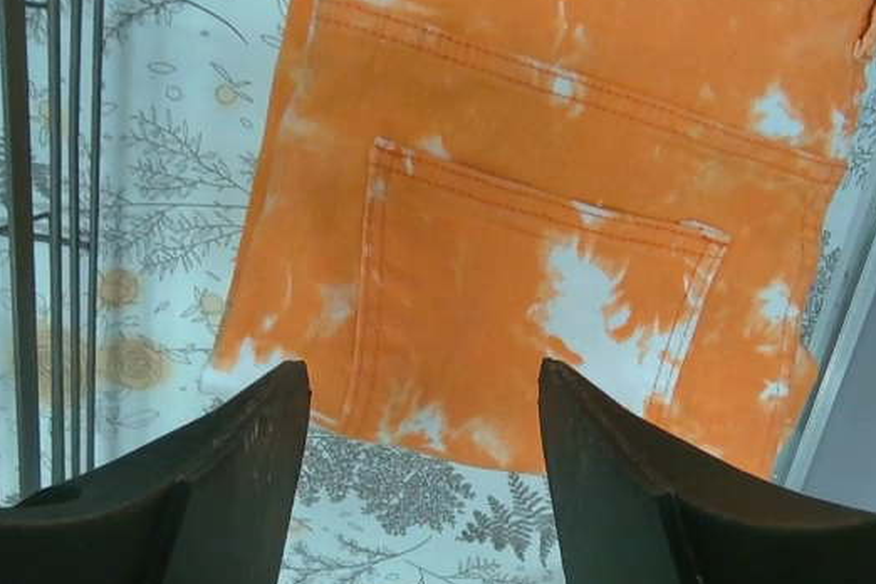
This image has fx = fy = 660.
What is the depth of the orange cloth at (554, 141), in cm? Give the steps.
Physical size ≈ 23.0 cm
Edges: (276, 79), (828, 202)
Size in the image = √((828 - 276)² + (202 - 79)²) = 566 px
Distance from the camera = focal length · physical size / size in the image = 660 · 23.0 / 566 = 26.8 cm
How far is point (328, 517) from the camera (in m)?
0.353
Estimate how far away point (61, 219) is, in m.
0.300
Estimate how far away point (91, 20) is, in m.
0.273
